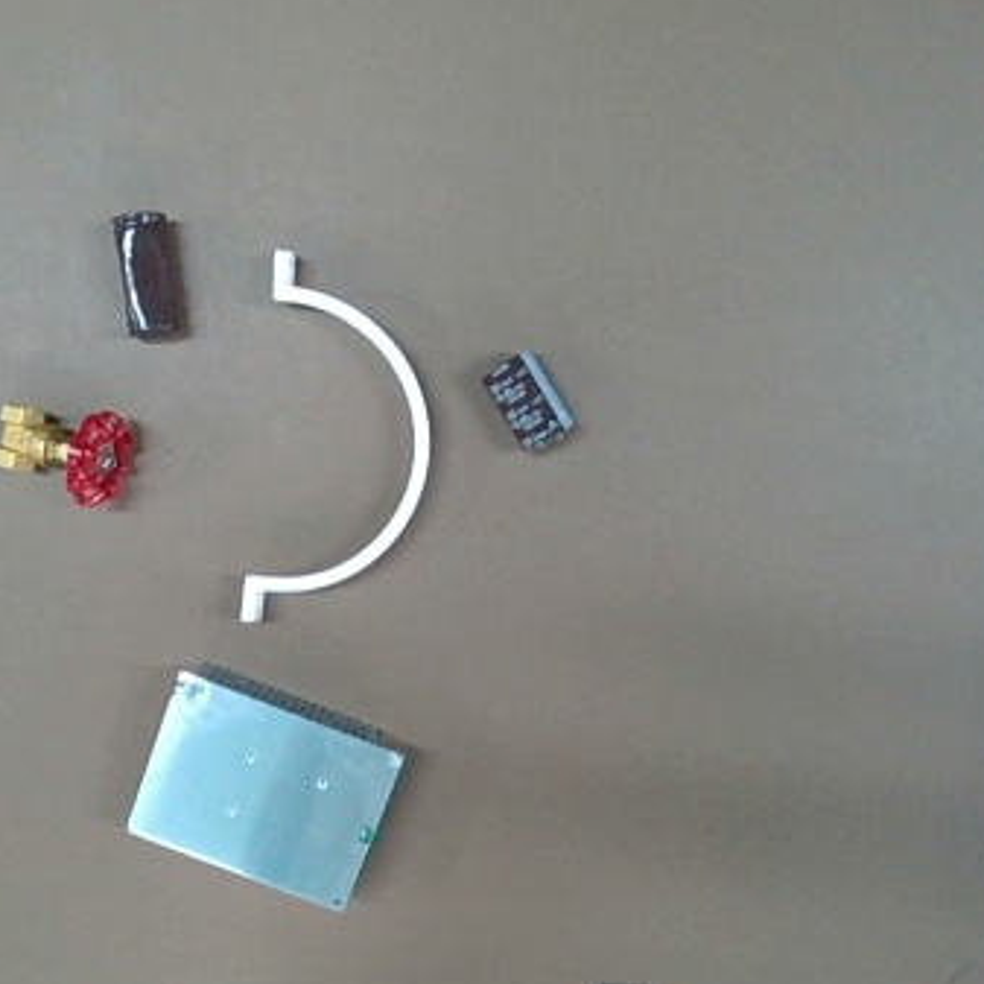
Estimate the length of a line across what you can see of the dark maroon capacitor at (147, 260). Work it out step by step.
Real size ≈ 6.4 cm
Edges: (140, 211), (159, 335)
Apparent size = √((159 − 140)² + (335 − 211)²) = 125 px
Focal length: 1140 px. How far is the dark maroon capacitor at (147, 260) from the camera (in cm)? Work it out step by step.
Distance from the camera = focal length × real size ÷ apparent size = 1140 × 6.4 ÷ 125 = 58.4 cm
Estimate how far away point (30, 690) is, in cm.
65.8
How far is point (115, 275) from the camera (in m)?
0.62
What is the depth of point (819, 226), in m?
0.59
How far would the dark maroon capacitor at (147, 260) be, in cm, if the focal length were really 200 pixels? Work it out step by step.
Distance from the camera = focal length × real size ÷ apparent size = 200 × 6.4 ÷ 125 = 10.2 cm
